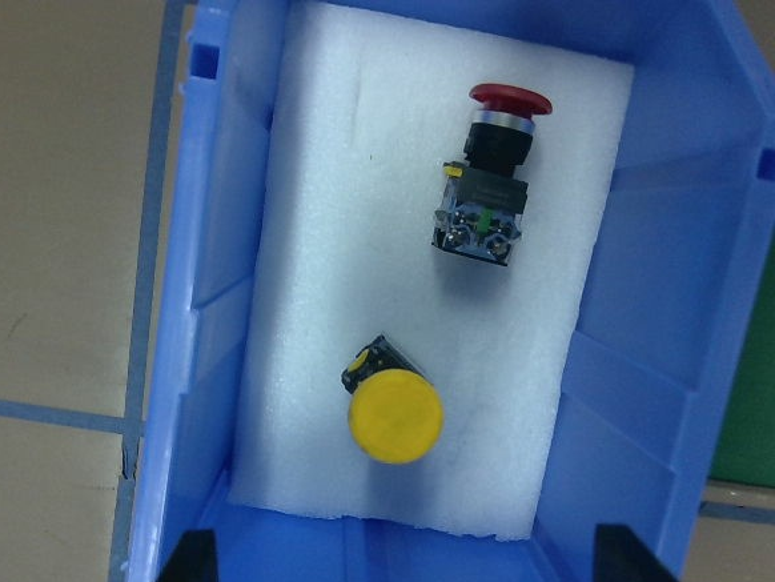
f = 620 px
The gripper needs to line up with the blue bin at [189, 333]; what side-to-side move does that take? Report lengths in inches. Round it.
Left: 3in.
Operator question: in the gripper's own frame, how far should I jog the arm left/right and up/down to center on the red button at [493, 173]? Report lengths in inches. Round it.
Right: 2in, up: 4in.
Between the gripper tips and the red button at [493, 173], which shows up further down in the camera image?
The gripper tips.
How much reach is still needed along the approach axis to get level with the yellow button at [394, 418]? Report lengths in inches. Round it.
3in.
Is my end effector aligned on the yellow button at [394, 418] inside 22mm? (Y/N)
Y.
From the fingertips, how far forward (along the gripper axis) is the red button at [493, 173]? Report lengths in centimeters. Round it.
13cm.
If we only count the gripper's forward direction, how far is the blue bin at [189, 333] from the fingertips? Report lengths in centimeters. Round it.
6cm.
